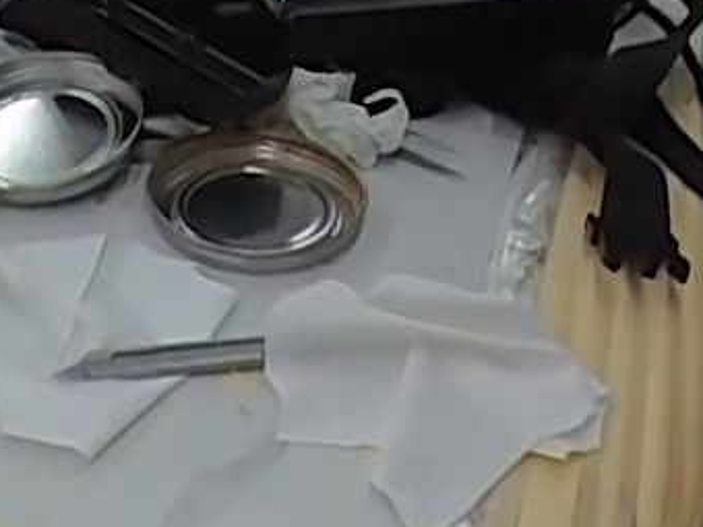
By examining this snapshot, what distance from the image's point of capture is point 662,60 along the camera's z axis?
0.52 meters

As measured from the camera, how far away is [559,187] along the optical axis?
18.34 inches

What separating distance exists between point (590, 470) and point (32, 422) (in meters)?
0.16

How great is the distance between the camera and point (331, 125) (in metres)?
0.47

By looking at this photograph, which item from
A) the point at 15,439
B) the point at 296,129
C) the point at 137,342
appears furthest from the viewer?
the point at 296,129

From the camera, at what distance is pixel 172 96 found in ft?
1.52

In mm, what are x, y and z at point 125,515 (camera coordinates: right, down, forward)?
(-60, 67, 320)

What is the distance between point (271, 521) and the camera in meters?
0.33

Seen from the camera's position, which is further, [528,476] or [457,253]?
[457,253]

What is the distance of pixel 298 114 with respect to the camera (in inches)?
18.45

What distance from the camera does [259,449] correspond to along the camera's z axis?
13.62 inches

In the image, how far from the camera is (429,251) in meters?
0.44

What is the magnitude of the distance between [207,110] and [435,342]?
15.0 centimetres

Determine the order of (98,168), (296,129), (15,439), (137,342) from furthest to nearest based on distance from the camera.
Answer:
(296,129)
(98,168)
(137,342)
(15,439)

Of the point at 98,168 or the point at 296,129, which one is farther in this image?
the point at 296,129

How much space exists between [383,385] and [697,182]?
182 millimetres

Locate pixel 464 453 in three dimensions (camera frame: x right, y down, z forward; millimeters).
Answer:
(32, 54, 344)

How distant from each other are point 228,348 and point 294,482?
0.05 metres

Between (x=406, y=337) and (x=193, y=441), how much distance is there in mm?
72

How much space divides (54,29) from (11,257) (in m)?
0.13

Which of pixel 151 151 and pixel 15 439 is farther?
pixel 151 151

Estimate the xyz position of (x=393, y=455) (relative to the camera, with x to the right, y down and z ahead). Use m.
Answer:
(0.012, 0.055, 0.345)

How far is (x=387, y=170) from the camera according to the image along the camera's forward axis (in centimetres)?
47.0
